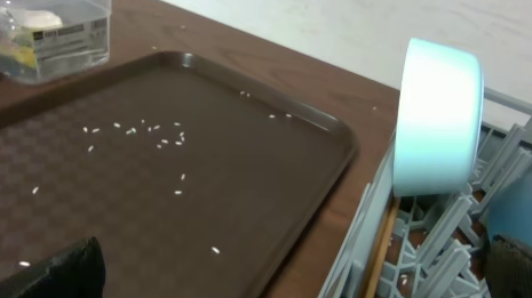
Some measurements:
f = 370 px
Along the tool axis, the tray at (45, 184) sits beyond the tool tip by 180 millimetres.
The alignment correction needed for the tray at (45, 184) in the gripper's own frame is 205 millimetres left and 92 millimetres down.
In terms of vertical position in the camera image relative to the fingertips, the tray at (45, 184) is further up.
